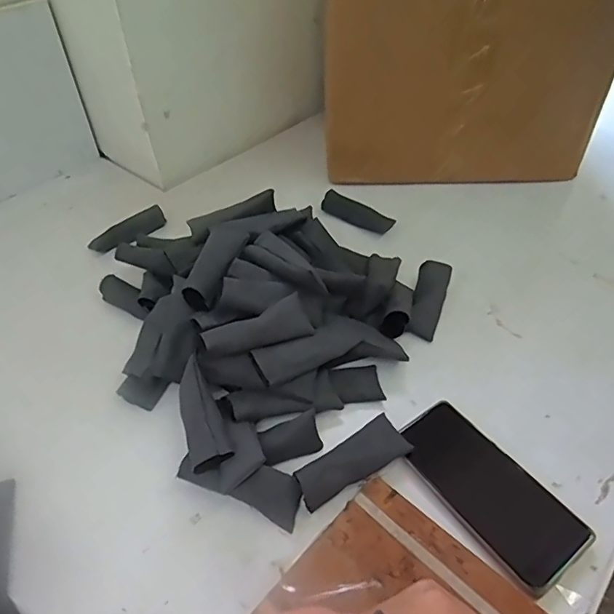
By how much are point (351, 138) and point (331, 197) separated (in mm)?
111

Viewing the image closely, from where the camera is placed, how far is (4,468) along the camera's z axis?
1.511 ft

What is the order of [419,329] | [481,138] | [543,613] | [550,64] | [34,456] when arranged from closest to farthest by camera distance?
[543,613]
[34,456]
[419,329]
[550,64]
[481,138]

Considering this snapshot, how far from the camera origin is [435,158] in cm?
76.8

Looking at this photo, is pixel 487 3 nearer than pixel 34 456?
No

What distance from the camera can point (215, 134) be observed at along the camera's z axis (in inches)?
31.47

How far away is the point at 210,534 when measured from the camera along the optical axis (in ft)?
1.37

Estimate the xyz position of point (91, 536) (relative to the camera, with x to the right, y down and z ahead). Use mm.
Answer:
(-178, 189, 417)

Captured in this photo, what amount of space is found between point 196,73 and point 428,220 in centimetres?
39.5

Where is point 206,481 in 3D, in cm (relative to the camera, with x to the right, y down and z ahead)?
(-8.4, 14.6, 42.3)

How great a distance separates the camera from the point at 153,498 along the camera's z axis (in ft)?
1.44

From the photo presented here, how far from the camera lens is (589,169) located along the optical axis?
76.6cm

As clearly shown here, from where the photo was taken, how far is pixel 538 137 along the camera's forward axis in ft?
2.36

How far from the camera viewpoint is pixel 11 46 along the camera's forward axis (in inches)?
29.01

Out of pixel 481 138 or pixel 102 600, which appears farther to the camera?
pixel 481 138

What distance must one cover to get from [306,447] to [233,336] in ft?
0.40

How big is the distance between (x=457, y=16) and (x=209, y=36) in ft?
1.11

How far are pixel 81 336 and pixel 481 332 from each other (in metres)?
0.46

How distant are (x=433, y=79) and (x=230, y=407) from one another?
1.692 ft

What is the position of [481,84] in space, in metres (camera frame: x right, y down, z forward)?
(0.236, -0.300, 0.683)

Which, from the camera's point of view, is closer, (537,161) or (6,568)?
(6,568)

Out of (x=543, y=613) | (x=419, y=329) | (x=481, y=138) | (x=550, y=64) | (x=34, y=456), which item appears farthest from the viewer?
(x=481, y=138)

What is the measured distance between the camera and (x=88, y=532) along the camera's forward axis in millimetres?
420
